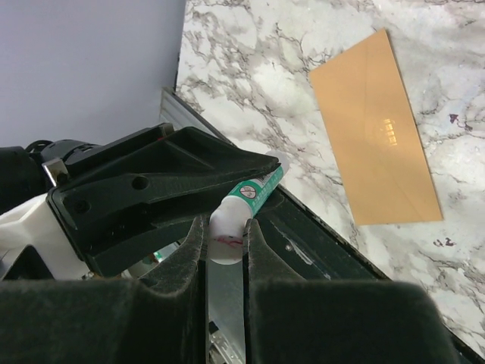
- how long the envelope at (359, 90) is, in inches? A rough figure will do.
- Somewhere around 9 in.
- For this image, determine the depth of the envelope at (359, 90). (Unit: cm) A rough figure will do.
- It's 36 cm away.
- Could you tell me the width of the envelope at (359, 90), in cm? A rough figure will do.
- 11 cm or so.
